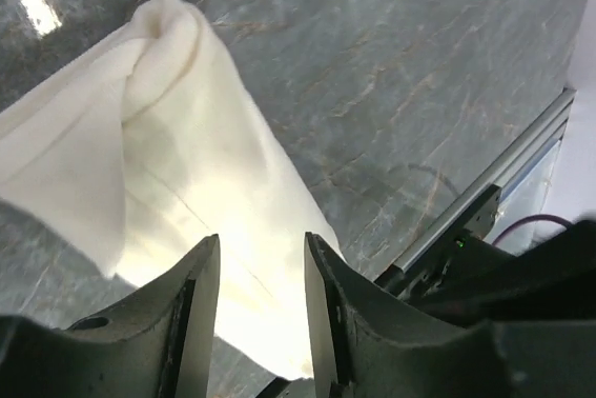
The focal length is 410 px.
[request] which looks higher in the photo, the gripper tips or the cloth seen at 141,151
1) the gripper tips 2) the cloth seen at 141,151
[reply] 2
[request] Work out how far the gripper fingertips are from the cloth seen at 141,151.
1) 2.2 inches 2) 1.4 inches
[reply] 1
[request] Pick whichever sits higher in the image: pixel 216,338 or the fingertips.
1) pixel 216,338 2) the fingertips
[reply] 2
